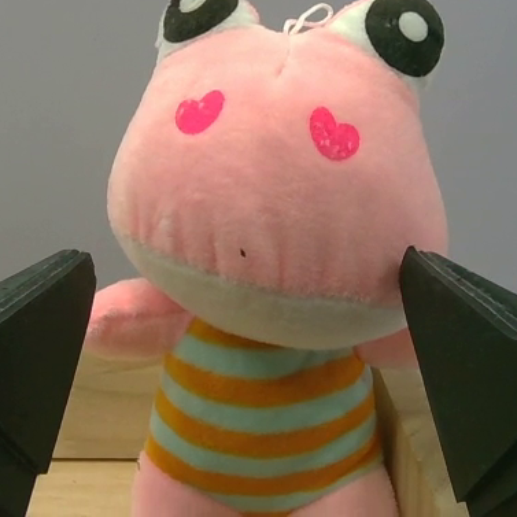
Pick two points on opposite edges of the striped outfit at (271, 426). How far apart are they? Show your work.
Real size ≈ 8.1 cm
Edges: (154, 404), (381, 447)
Apparent size = sqrt((381 - 154)^2 + (447 - 404)^2) = 231 px
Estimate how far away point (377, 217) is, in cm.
14.1
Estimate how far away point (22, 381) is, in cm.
10.5
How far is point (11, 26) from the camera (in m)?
0.342
